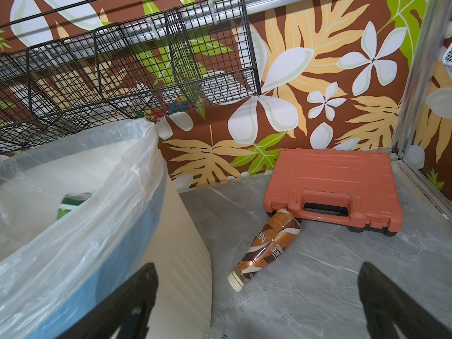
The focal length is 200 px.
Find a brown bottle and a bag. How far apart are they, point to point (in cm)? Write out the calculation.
Brown bottle: pixel (274, 238), depth ≈ 37.4 cm
Bag: pixel (79, 254), depth ≈ 12.8 cm
Gap across the image ≈ 17.0 cm
Depth gap = 37.4 − 12.8 = 24.6 cm
Total distance = √(gap across the image² + depth gap²) = √(17.0² + 24.6²) = 29.9 cm
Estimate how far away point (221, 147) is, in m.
0.560
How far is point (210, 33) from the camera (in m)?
0.396
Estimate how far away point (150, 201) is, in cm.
18.9
